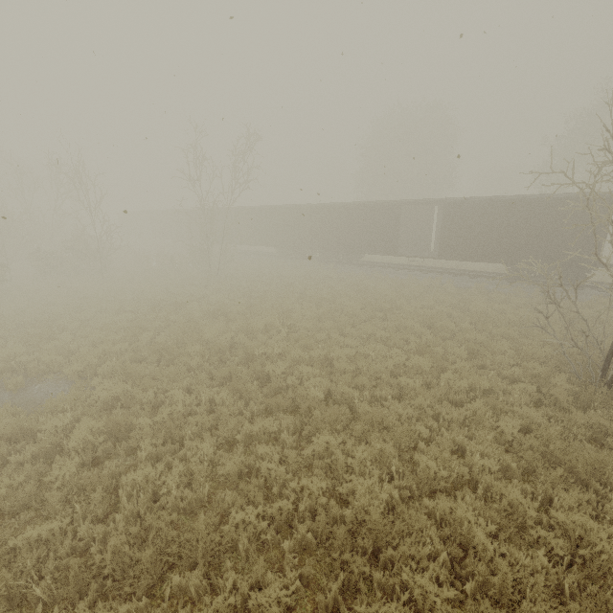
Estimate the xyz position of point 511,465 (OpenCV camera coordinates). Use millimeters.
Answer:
(3768, 2907, 5621)

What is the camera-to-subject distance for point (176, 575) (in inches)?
157

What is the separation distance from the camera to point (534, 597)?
12.3 ft

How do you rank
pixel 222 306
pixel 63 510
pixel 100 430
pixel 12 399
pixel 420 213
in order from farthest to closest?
pixel 420 213
pixel 222 306
pixel 12 399
pixel 100 430
pixel 63 510

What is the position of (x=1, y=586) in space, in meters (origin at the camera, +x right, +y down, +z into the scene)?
(-3.76, 3.45, 3.78)

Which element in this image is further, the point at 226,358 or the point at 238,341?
the point at 238,341

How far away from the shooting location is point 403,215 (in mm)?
24469

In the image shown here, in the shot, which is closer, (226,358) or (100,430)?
(100,430)

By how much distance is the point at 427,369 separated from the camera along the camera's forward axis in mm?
8727

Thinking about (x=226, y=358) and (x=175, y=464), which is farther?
(x=226, y=358)

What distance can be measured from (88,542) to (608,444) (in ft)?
31.4

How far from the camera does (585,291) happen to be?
53.6ft

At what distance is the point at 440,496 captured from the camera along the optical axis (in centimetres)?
507

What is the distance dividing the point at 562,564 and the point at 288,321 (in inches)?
384

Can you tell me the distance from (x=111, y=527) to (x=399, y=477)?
15.7 ft

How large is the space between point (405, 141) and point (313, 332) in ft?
113

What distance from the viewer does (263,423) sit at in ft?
21.6

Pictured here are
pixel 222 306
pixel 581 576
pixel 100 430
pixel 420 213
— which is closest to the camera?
pixel 581 576

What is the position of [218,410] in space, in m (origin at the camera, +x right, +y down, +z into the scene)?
(-2.12, 2.51, 7.41)

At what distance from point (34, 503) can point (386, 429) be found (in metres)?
6.47

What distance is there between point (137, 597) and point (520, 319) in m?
14.3

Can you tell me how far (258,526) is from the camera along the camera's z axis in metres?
4.64

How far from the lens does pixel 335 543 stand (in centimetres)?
423
